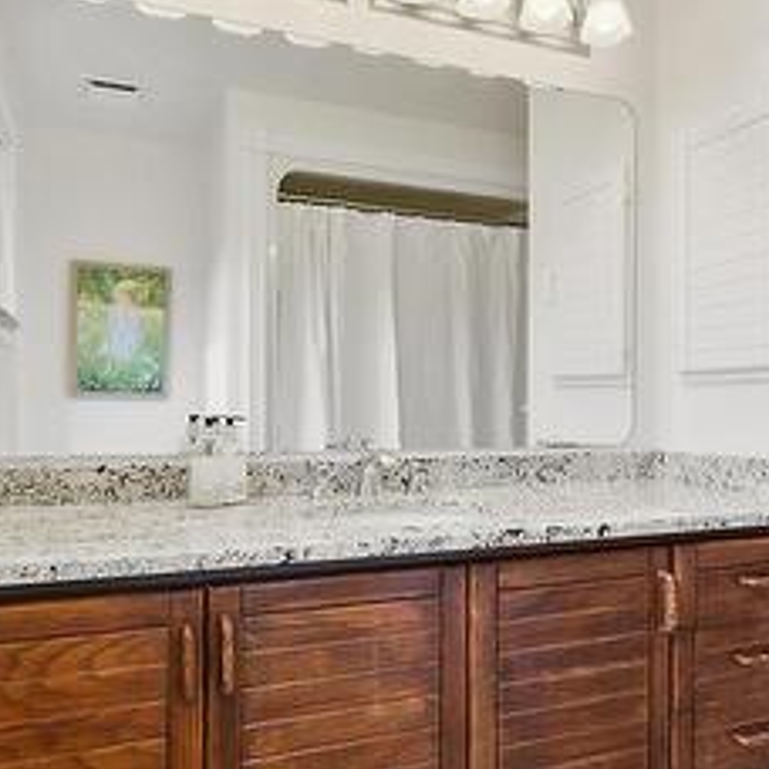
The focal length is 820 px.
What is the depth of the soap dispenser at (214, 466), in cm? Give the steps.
Opposite edges: (218, 414), (216, 506)
True span: about 19.0 cm
Span in the image = sqrt((218 - 216)^2 + (506 - 414)^2) = 92 px
Depth = focal length * true span / span in the image = 820 * 19.0 / 92 = 169.3 cm
